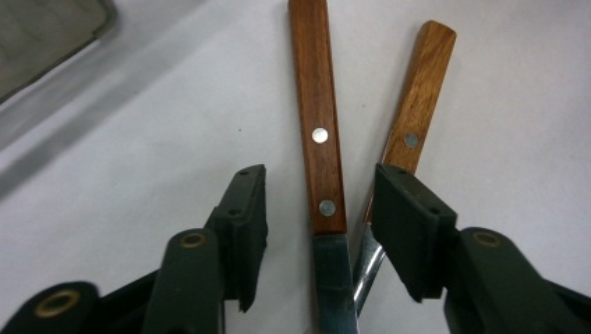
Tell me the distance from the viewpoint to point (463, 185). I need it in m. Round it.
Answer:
Around 0.14 m.
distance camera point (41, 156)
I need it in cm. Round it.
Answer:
Estimated at 10 cm.
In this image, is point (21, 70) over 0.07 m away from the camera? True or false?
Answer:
true
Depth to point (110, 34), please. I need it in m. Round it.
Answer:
I'd say 0.12 m.
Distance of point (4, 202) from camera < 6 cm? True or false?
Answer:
false
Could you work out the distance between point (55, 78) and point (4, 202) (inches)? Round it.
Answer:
Around 2 in.
